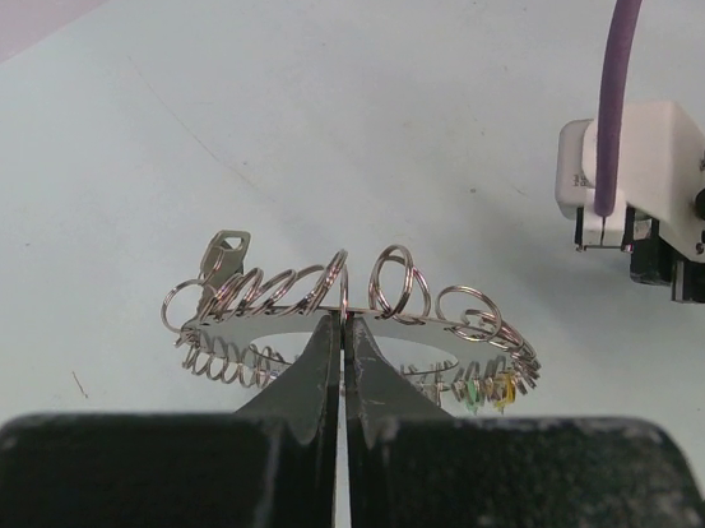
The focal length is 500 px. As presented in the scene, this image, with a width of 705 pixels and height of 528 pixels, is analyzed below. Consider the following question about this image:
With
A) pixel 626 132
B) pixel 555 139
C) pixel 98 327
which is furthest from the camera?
pixel 555 139

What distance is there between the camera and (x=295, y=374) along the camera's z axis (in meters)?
0.10

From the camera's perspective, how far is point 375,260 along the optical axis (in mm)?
387

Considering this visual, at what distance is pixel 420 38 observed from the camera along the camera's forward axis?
0.48 metres

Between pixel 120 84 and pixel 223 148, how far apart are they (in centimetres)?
15.0

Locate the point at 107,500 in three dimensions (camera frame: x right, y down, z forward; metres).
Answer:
(-0.016, 0.015, 0.032)

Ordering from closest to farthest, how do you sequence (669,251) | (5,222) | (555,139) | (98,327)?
1. (669,251)
2. (98,327)
3. (555,139)
4. (5,222)

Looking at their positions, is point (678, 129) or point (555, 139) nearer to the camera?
point (678, 129)

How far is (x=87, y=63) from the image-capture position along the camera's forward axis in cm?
52.0

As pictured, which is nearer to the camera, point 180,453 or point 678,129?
point 180,453

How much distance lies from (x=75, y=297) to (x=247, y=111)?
22.3 cm

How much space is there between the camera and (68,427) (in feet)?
0.11

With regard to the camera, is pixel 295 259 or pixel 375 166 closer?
pixel 295 259

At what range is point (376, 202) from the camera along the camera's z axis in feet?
1.35

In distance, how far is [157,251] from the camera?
1.354 feet

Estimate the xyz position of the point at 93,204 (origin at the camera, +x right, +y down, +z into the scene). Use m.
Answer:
(-0.231, -0.053, 0.441)

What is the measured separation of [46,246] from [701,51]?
595 millimetres

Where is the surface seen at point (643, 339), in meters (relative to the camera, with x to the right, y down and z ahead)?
(0.198, 0.052, 0.338)

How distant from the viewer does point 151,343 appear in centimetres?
37.8

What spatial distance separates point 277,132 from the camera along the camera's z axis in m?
0.45

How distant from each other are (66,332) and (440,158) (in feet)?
1.10

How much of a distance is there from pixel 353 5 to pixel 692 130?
0.38 metres

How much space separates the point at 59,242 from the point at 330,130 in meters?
0.26
